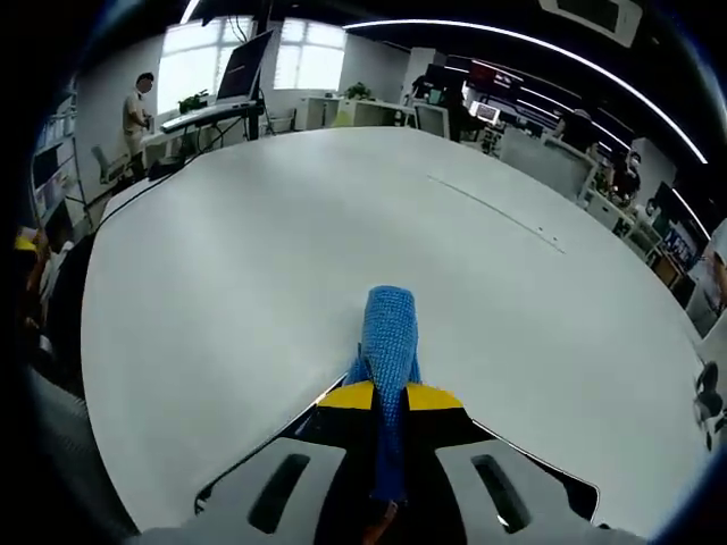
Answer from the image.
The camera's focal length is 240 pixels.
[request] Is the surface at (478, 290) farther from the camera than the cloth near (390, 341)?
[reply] Yes.
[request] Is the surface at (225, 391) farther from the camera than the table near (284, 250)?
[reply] No.
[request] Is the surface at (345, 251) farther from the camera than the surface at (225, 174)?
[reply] No.
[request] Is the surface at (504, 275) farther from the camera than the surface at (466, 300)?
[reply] Yes.
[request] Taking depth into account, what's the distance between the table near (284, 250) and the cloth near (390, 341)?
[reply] 5.6 in.
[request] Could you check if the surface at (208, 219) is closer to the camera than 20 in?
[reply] Yes.
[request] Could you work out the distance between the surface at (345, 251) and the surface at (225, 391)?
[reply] 6.1 in.
